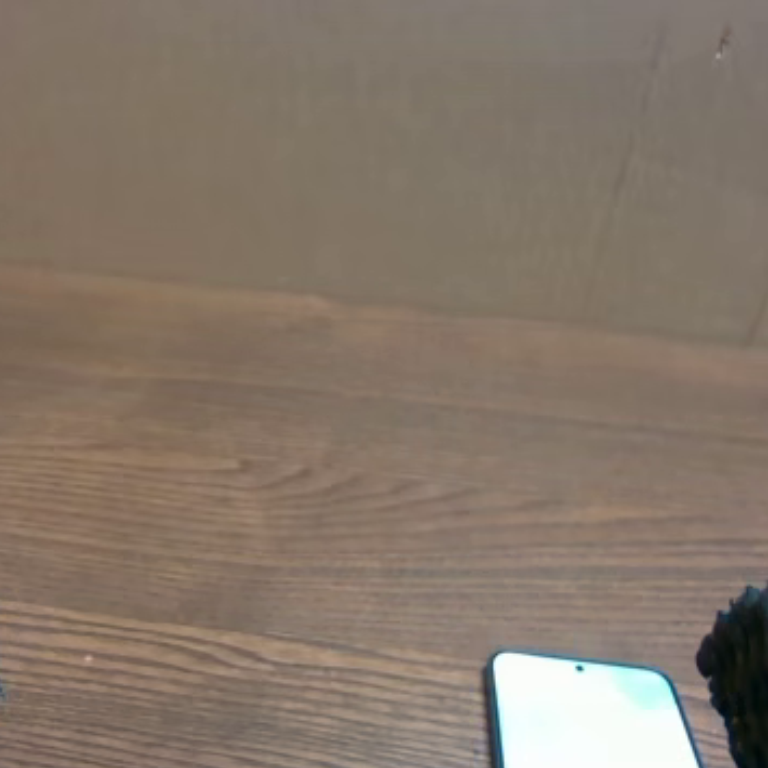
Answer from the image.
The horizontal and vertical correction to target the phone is 98 mm right and 159 mm down.
